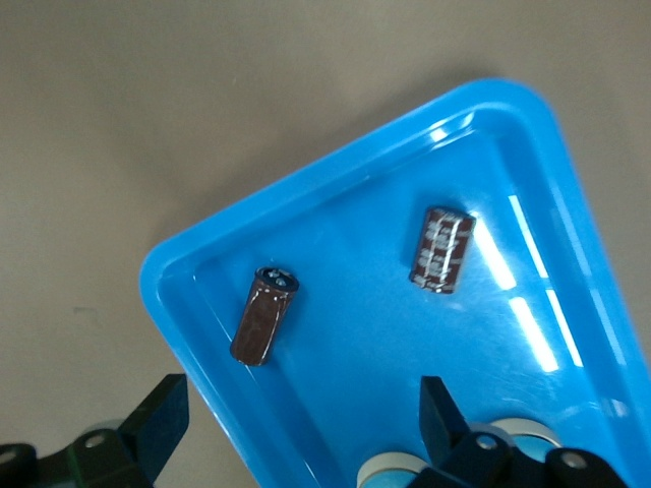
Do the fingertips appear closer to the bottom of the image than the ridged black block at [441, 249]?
Yes.
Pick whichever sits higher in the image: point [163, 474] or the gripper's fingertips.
In the image, the gripper's fingertips appear higher than point [163, 474].
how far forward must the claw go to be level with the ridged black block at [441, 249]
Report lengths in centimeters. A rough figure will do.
Estimated 6 centimeters.
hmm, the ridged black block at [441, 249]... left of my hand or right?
Right.
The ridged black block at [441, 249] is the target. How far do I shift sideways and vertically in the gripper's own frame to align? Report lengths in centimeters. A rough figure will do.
The gripper should go 7 centimeters right and 6 centimeters up.
